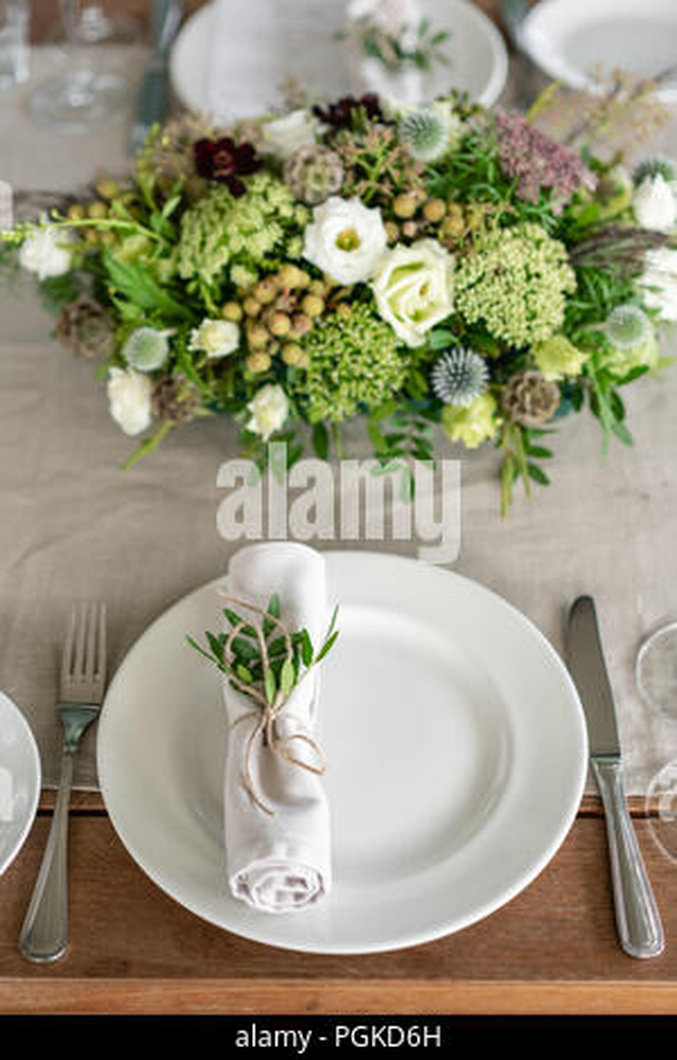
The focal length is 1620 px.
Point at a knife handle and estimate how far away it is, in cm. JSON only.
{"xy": [628, 869], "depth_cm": 85.6}
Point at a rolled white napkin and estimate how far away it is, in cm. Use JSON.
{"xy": [292, 790], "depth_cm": 82.3}
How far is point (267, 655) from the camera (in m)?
0.86
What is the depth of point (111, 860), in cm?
86.6
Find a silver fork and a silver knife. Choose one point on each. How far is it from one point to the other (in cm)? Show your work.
Silver fork: pixel (73, 722), depth ≈ 91.8 cm
Silver knife: pixel (612, 785), depth ≈ 88.5 cm
Difference across the image ≈ 30.1 cm
Depth difference = 91.8 − 88.5 = 3.3 cm
Total distance = √(difference across the image² + depth difference²) = √(30.1² + 3.3²) = 30.3 cm
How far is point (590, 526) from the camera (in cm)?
102.8
